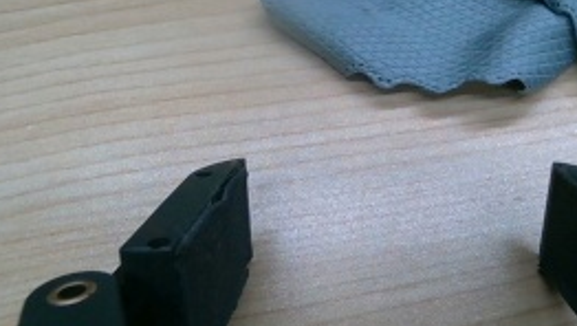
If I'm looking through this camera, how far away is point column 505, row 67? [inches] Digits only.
4.5
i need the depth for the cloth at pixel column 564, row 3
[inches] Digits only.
4.7
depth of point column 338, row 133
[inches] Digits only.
4.8
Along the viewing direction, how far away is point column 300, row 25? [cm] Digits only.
13.4
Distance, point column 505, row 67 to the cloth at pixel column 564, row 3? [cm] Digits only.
2.9
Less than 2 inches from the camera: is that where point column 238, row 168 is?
Nope
